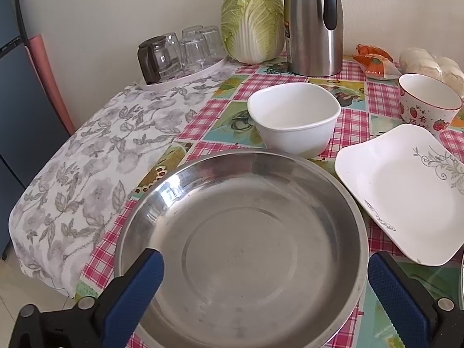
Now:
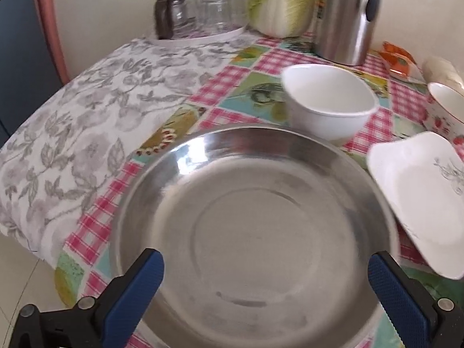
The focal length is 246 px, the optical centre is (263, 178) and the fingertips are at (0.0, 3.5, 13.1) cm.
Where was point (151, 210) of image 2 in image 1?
[147, 238]
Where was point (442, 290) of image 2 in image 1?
[437, 282]
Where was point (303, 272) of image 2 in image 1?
[283, 276]
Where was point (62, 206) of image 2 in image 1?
[77, 243]
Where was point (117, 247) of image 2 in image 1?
[119, 269]
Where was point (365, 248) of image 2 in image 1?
[338, 247]
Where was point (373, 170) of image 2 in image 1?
[341, 173]
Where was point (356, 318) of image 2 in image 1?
[331, 313]
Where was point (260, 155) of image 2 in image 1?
[238, 178]
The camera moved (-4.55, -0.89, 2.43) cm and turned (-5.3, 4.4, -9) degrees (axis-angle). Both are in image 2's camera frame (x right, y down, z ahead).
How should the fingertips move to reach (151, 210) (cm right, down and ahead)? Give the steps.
Match in image 1: (147, 238)
Lens distortion: too large to triangulate
Estimated depth ≈ 20.9 cm
Right of the camera ≈ -10.3 cm
Down from the camera ≈ 2.9 cm
Offset = (right, down, depth) - fingertips = (-10.3, 2.9, 20.9) - (0.0, 3.5, 13.1) = (-10.3, -0.6, 7.8) cm
Between the fingers? no
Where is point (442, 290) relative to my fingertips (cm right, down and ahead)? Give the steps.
Match in image 1: (437, 282)
Lens distortion: too large to triangulate
Estimated depth ≈ 17.8 cm
Right of the camera ≈ 17.9 cm
Down from the camera ≈ 11.2 cm
Offset = (right, down, depth) - fingertips = (17.9, 11.2, 17.8) - (0.0, 3.5, 13.1) = (17.9, 7.7, 4.7) cm
Between the fingers? no
